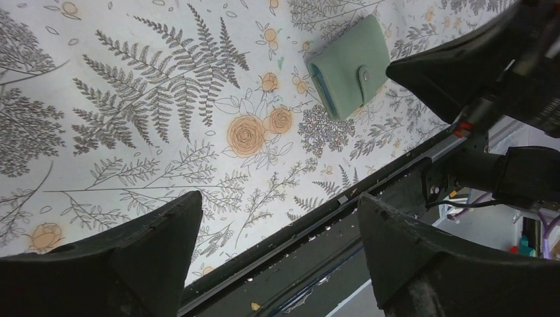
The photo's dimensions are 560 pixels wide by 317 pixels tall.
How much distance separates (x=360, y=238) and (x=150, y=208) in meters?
0.274

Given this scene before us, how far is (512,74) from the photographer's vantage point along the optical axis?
184 millimetres

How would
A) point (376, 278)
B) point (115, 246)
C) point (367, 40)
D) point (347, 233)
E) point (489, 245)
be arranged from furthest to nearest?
point (489, 245)
point (347, 233)
point (367, 40)
point (376, 278)
point (115, 246)

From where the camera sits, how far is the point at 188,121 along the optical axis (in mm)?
243

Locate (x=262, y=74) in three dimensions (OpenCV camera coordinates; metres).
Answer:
(-0.018, -0.083, 0.272)

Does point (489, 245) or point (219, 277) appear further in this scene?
point (489, 245)

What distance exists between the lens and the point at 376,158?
382 millimetres

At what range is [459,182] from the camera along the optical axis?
472 mm

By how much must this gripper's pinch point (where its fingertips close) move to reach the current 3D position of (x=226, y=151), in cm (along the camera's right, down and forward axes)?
(-4.9, -2.8, 11.7)

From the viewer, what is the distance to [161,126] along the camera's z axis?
0.232 meters

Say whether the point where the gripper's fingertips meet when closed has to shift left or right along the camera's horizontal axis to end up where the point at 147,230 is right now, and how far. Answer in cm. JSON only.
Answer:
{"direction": "left", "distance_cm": 4.1}

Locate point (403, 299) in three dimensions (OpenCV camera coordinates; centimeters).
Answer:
(4.0, 4.5, 9.1)

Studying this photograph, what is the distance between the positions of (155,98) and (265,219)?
0.160 m

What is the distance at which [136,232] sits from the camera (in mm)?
88

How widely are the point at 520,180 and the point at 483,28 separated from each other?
27.5 cm

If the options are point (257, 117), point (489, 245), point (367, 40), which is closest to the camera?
point (257, 117)

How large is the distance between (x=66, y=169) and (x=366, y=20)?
32.5cm

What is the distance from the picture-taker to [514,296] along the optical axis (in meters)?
0.052

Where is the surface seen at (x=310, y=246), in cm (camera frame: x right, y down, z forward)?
(3.5, 10.2, 34.3)

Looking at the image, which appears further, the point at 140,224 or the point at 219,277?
the point at 219,277

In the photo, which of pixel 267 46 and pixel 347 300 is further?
pixel 347 300

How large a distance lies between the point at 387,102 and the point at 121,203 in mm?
328

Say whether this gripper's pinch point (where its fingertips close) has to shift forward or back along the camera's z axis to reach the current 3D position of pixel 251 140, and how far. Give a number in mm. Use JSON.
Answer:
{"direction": "forward", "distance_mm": 129}

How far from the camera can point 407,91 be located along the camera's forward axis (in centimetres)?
39.2

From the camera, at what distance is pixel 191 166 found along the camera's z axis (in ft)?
0.824

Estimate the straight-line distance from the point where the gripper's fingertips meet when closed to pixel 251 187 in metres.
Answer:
0.141

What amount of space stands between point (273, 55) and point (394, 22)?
187 millimetres
